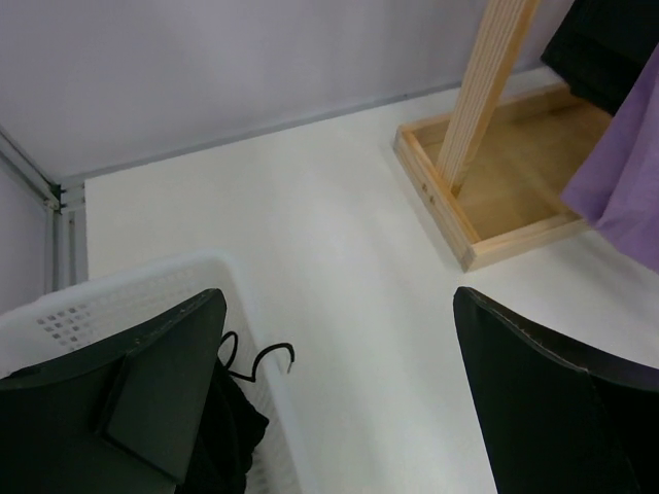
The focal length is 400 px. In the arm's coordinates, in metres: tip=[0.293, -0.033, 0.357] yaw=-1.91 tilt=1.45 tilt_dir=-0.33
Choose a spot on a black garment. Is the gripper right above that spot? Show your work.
Black garment: at (232, 427)
Spot straight below the gripper: (353, 438)
Error right in the image ~ -0.099 m
Error up in the image ~ -0.009 m (measured parallel to the ground, though from here the point appears above the landing spot)
Image right, in the arm's axes = (cos(yaw), sin(yaw)) = (cos(-1.91), sin(-1.91)) = (-0.333, -0.943)
Image up, in the arm's axes = (-sin(yaw), cos(yaw)) = (0.943, -0.333)
Move = error right * image right + error up * image up = -0.099 * (-0.333, -0.943) + (-0.009) * (0.943, -0.333) = (0.024, 0.096) m
Goal = tip + move = (0.293, -0.033) + (0.024, 0.096) = (0.317, 0.063) m
Distance to move = sqrt(0.024**2 + 0.096**2) = 0.099 m
Lined up (within 0.02 m)? 0.099 >= 0.02, so no
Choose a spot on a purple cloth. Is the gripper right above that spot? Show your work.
Purple cloth: at (612, 190)
Spot straight below the gripper: (353, 438)
Error right in the image ~ 0.267 m
Error up in the image ~ 0.207 m
Image right, in the arm's axes = (cos(yaw), sin(yaw)) = (cos(-1.91), sin(-1.91)) = (-0.333, -0.943)
Image up, in the arm's axes = (-sin(yaw), cos(yaw)) = (0.943, -0.333)
Move = error right * image right + error up * image up = 0.267 * (-0.333, -0.943) + 0.207 * (0.943, -0.333) = (0.106, -0.321) m
Goal = tip + move = (0.293, -0.033) + (0.106, -0.321) = (0.399, -0.354) m
Distance to move = sqrt(0.106**2 + (-0.321)**2) = 0.338 m
Lined up (within 0.02 m)? 0.338 >= 0.02, so no
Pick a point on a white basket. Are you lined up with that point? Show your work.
White basket: at (65, 321)
Spot straight below the gripper: (353, 438)
Error right in the image ~ -0.299 m
Error up in the image ~ 0.095 m
Image right, in the arm's axes = (cos(yaw), sin(yaw)) = (cos(-1.91), sin(-1.91)) = (-0.333, -0.943)
Image up, in the arm's axes = (-sin(yaw), cos(yaw)) = (0.943, -0.333)
Move = error right * image right + error up * image up = -0.299 * (-0.333, -0.943) + 0.095 * (0.943, -0.333) = (0.189, 0.250) m
Goal = tip + move = (0.293, -0.033) + (0.189, 0.250) = (0.482, 0.217) m
Distance to move = sqrt(0.189**2 + 0.250**2) = 0.313 m
Lined up (within 0.02 m)? 0.313 >= 0.02, so no
